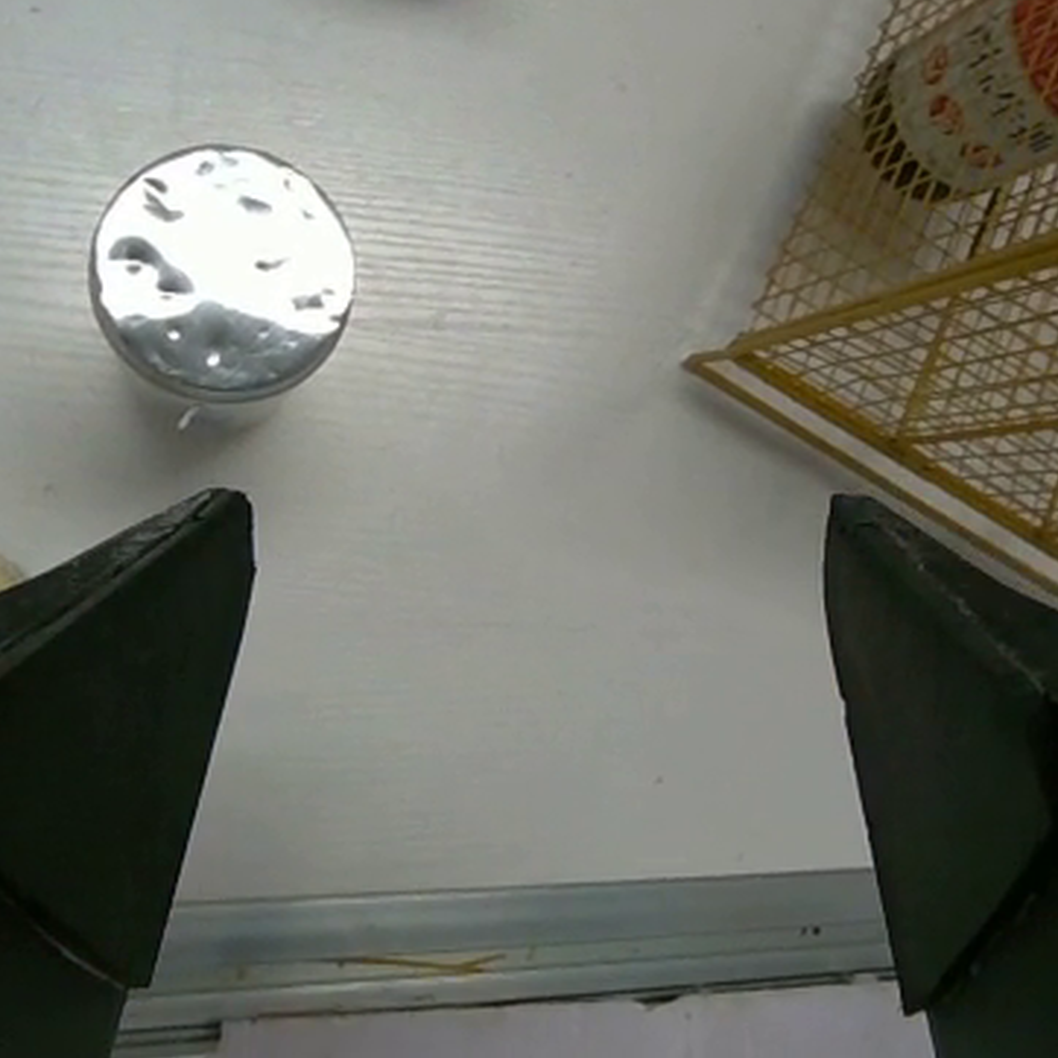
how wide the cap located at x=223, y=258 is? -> 5.6cm
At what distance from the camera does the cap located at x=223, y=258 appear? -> 25.4cm
